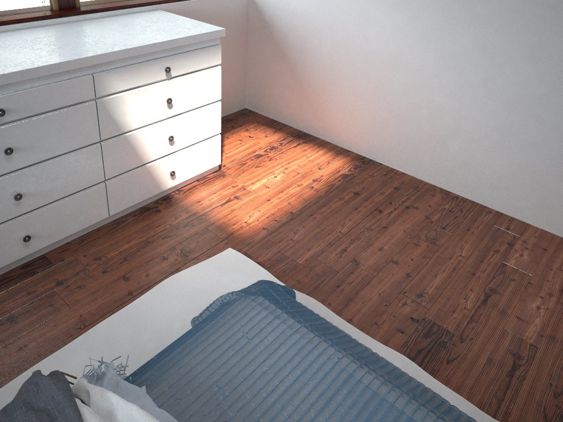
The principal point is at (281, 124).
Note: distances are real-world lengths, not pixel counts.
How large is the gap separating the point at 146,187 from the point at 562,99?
2.12 m

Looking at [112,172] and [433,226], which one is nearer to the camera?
[112,172]

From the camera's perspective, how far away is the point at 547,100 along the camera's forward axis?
2374 mm

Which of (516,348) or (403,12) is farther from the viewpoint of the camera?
(403,12)

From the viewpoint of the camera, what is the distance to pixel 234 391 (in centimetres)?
131

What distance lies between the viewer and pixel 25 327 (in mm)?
1815

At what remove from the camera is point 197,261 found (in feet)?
7.22

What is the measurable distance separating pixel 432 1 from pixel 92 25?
181 cm

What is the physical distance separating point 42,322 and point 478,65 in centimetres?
235

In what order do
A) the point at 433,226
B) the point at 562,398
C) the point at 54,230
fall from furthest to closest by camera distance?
1. the point at 433,226
2. the point at 54,230
3. the point at 562,398

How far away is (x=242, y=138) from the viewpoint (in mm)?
3352

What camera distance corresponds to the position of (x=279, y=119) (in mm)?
3627

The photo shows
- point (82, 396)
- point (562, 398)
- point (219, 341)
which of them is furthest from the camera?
point (562, 398)

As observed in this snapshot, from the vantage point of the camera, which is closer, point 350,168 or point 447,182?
point 447,182

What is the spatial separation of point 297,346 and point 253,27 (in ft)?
8.23

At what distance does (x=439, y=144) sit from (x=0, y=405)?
93.3 inches

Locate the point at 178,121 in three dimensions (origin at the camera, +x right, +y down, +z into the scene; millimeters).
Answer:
(-539, -12, 2523)

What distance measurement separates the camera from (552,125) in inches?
94.2

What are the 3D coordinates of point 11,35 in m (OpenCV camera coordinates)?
(-1.25, -0.41, 2.22)

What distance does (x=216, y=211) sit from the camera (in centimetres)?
256

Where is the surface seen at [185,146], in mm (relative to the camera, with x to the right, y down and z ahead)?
(-523, 122, 2617)

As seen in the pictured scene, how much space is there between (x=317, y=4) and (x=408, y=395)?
2.34 meters

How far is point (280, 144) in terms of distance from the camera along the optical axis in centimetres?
329
